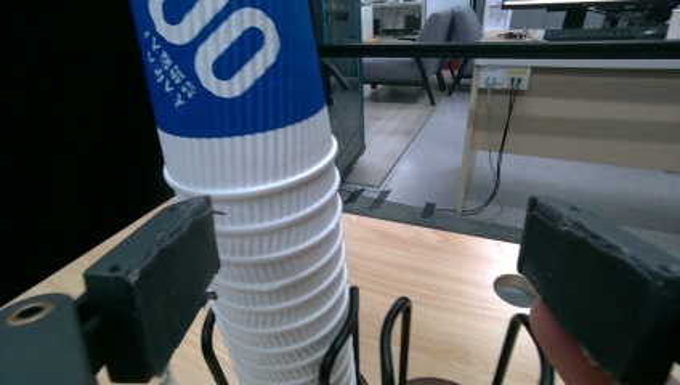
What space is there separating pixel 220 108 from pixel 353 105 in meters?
1.86

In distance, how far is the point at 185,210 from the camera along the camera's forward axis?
0.08 m

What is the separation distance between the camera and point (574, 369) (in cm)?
7.5

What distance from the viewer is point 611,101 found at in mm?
1201

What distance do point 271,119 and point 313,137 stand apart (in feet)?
0.07

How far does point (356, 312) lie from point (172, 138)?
0.465 feet

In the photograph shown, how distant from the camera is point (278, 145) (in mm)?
129

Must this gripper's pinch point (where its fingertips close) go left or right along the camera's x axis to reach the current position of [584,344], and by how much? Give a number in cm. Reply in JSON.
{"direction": "right", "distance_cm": 4.0}

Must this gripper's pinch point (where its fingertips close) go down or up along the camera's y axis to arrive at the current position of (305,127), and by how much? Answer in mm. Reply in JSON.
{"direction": "up", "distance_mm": 31}

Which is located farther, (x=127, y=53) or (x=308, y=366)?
(x=127, y=53)

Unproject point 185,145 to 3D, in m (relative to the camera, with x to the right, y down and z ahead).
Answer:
(-0.056, -0.017, 0.127)

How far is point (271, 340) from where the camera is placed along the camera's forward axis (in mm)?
174

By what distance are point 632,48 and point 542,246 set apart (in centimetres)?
105.0

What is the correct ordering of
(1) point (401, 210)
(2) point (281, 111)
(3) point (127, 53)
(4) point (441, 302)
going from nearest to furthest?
(2) point (281, 111), (4) point (441, 302), (3) point (127, 53), (1) point (401, 210)

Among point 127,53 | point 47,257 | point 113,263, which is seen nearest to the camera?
point 113,263

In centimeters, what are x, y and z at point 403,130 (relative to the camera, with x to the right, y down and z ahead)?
(48.4, -46.2, 262.7)

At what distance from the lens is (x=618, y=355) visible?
6.2 cm

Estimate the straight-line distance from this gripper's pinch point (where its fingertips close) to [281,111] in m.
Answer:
0.05

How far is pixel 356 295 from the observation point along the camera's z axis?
8.60 inches

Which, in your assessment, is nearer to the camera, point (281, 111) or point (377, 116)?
point (281, 111)

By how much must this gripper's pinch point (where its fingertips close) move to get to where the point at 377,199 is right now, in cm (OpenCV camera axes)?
(18.9, 3.3, 168.1)

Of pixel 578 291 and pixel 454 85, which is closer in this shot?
pixel 578 291

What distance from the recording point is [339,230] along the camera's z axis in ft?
0.58

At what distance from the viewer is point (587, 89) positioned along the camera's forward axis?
121.1 cm

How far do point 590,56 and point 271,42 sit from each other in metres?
1.03

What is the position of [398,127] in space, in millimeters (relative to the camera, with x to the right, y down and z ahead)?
(457, -496, 2679)

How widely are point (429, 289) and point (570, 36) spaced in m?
1.34
